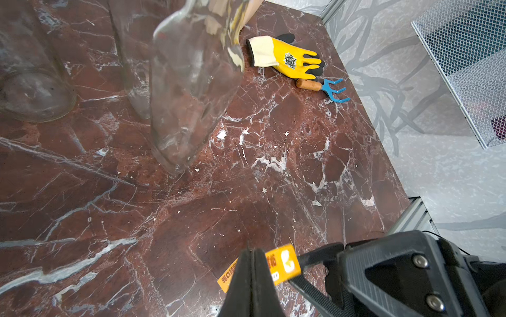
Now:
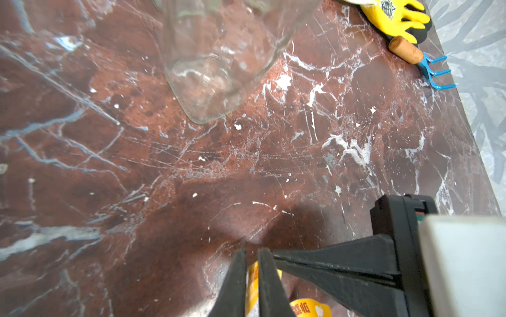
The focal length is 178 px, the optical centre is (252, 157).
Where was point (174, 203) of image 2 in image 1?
[168, 218]
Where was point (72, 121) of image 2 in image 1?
[113, 190]
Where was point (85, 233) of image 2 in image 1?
[130, 240]
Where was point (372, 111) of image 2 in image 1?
[286, 134]
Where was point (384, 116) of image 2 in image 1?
[295, 135]
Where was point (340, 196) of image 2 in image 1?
[266, 194]
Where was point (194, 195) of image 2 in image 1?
[178, 212]
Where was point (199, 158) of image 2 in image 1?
[178, 192]
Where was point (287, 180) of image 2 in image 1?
[230, 192]
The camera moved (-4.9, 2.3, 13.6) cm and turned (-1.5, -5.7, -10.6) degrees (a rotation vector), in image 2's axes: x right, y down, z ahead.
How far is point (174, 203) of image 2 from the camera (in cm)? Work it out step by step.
In image 1: (168, 218)
Lens distortion: small
Corrected for the turn = (168, 218) rotated by (1.5, 5.7, 10.6) degrees = (180, 196)
Parallax in y = 196 - 203 = -7 px, too small to triangulate
Depth ≈ 12.3 cm
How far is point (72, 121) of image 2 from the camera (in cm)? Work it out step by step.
In image 1: (113, 190)
Lens distortion: small
Corrected for the turn = (113, 190) rotated by (1.5, 5.7, 10.6) degrees = (137, 160)
Parallax in x = 137 - 72 = 65 px
Pixels from centre = 137 - 252 = -115 px
Depth = (focal length × move right - pixels from centre × move ahead) / parallax = (178 × (-4.9) - (-115) × 13.6) / 65 = (-872.2 - (-1564)) / 65 = 691.8 / 65 = 10.6 cm
